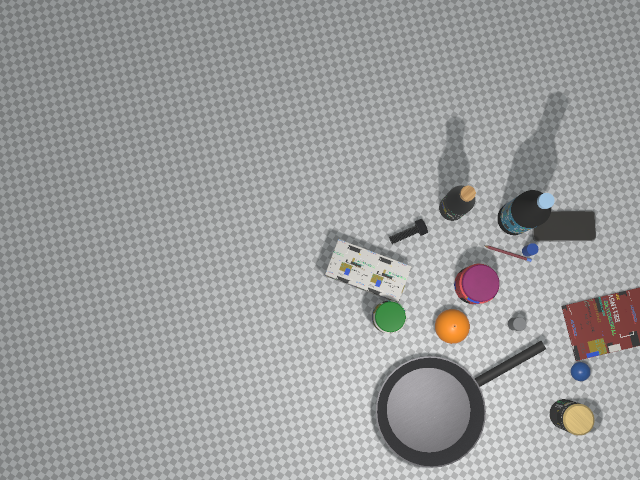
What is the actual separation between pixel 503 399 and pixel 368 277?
1.345ft

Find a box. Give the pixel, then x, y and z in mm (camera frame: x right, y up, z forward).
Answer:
[368,271], at (107, -69, 1951)

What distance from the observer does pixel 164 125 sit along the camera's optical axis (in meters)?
2.045

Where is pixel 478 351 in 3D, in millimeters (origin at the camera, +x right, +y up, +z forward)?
(356, -250, 1992)

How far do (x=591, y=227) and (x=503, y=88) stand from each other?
37.6 cm

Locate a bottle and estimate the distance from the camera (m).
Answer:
[457,202], 1.851 m

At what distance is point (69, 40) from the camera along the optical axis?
206.6 cm

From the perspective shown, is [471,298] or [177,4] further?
[177,4]

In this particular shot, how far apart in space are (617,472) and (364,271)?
0.717 m

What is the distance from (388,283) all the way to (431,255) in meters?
0.136

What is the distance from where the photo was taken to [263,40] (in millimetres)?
2063

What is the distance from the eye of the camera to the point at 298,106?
204.7 cm

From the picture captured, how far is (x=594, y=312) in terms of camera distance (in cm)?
198.8

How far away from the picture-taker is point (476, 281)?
190.1 centimetres

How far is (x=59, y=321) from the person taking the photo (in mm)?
2005

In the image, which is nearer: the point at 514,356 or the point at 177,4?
the point at 514,356

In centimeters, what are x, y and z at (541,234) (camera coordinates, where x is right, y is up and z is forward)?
(50.1, 1.2, 200.8)

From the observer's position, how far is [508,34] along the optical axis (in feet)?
6.760
